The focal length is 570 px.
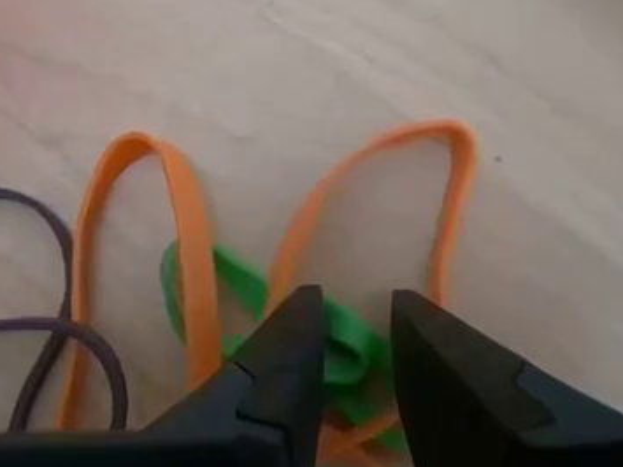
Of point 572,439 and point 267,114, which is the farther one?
point 267,114

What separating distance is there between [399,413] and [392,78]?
2.53 inches

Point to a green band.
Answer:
(343,334)

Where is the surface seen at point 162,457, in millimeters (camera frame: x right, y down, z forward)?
(-9, 14, 35)

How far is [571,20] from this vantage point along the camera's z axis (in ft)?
0.38

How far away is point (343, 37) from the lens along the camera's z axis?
4.50 inches

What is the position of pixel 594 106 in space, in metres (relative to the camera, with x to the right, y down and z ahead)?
(0.058, -0.026, 0.117)

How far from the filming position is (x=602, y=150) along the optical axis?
0.12 meters

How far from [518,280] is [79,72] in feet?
0.32

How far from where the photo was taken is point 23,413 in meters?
0.11

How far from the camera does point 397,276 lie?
11.3cm

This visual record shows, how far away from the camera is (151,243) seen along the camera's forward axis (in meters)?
0.11

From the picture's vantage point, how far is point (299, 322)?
9.1 cm

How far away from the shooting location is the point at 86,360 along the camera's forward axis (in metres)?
0.11

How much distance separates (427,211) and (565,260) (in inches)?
1.17

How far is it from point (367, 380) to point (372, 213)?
3.2 centimetres

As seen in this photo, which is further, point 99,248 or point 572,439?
point 99,248

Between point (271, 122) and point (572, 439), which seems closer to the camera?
point (572, 439)
